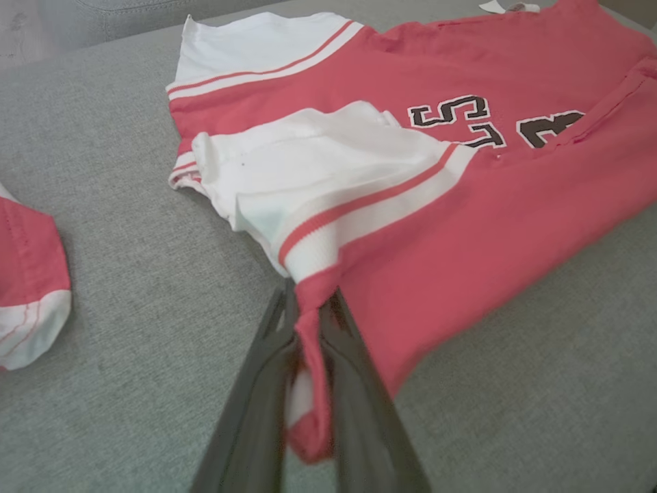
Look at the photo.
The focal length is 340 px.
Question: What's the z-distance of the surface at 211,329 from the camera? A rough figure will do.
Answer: 14 cm

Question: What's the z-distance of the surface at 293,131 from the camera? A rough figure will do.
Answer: 18 cm

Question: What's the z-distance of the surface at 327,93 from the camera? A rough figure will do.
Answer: 23 cm

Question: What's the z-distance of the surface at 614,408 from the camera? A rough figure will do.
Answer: 16 cm

